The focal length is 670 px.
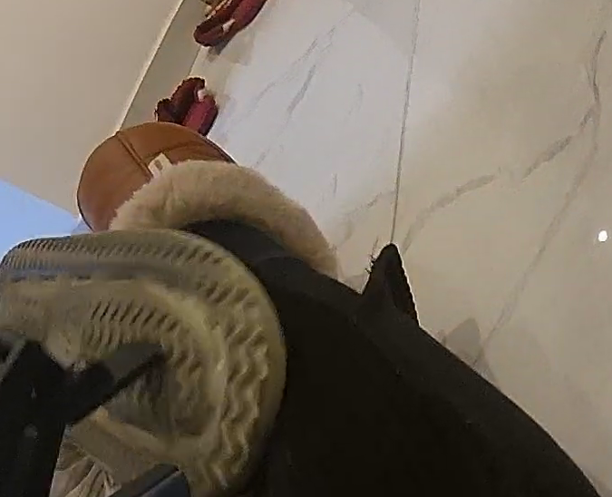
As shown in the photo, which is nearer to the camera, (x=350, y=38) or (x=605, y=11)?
(x=605, y=11)

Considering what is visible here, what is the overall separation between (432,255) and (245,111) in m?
0.571

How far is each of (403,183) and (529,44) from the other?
0.439 ft

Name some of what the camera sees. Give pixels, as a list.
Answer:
- black fur-lined boot [404,446]

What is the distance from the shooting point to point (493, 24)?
47.9cm

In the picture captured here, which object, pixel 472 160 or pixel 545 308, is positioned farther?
pixel 472 160

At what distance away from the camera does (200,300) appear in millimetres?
260

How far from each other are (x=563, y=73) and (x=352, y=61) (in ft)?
1.065

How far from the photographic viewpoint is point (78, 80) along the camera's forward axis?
1315 mm

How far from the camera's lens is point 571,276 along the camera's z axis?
310 mm

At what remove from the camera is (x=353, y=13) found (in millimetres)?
753

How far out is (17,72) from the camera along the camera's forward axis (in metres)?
1.238

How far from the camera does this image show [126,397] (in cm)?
27.6

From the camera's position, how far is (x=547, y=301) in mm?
316

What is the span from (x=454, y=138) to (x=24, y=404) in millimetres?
338

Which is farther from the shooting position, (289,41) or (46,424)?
(289,41)

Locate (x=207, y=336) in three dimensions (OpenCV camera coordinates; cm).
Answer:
(-3.7, 3.2, 25.3)

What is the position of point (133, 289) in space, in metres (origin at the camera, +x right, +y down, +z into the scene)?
(-0.073, 0.016, 0.283)
